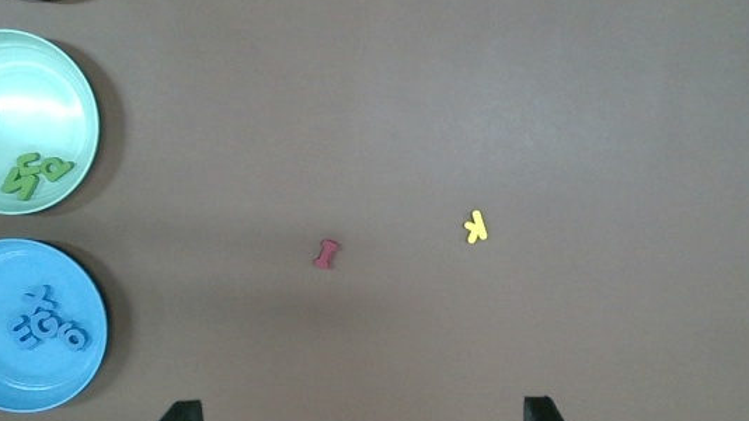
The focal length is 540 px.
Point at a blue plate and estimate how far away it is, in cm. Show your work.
Pixel: (28, 326)
Edges: (28, 240), (28, 411)
Size in pixels = 411 - 240 = 171 px
Physical size ≈ 19.6 cm
Depth = focal length · physical size / size in pixels = 540 · 19.6 / 171 = 61.9 cm
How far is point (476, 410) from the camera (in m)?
0.623
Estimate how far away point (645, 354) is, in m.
0.613
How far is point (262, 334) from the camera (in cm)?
62.1
